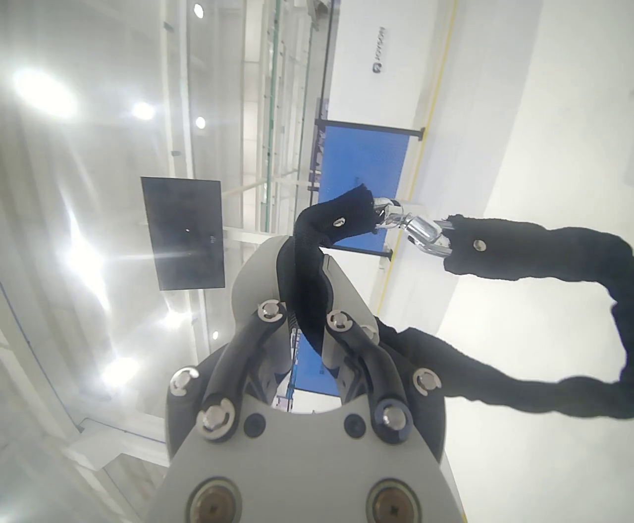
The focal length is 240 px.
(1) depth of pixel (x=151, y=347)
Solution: It's 444.4 centimetres away.
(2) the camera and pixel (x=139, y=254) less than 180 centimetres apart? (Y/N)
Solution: N
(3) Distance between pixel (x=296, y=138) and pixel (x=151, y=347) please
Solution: They're about 517.2 centimetres apart.
